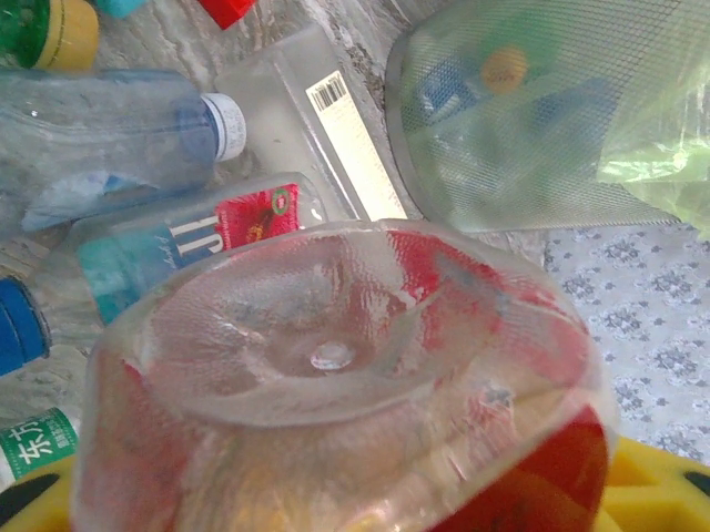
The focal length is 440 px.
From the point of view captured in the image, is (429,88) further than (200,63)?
Yes

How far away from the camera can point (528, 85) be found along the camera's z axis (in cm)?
29.1

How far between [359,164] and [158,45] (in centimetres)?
12.2

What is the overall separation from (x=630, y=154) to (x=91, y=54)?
285mm

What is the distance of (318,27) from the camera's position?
236 millimetres

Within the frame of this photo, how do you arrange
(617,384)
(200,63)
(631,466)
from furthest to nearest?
(617,384) > (200,63) > (631,466)

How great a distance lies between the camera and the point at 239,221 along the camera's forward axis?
193mm

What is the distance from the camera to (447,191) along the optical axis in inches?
14.61

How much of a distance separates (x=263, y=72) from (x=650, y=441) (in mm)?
660

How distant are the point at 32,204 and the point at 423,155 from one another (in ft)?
0.929

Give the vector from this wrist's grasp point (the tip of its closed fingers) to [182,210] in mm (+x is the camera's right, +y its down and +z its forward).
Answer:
(-73, -58, 81)

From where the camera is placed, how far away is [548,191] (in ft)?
1.048

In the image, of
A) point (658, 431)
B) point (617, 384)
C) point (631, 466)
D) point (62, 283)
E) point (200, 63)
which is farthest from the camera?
point (617, 384)

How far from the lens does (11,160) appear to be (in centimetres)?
13.1

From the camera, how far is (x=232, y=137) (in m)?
0.204

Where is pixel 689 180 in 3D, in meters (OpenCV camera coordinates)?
(0.195, -0.051, 0.254)

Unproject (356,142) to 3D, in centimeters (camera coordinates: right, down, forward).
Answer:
(-0.2, -7.2, 25.2)

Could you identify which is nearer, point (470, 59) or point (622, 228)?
point (470, 59)

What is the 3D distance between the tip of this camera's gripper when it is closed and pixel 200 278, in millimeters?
52

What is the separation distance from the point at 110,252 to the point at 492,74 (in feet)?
0.897

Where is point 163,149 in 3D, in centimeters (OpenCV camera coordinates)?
(-7.8, -4.7, 17.2)

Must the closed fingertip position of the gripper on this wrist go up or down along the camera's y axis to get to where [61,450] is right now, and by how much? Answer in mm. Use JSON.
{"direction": "down", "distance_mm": 26}

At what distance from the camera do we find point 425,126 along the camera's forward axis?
0.352 m

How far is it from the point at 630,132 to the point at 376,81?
0.201m

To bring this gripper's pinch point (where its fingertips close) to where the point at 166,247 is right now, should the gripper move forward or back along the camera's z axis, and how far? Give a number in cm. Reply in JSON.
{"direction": "forward", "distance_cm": 7.1}

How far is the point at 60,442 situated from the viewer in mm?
143
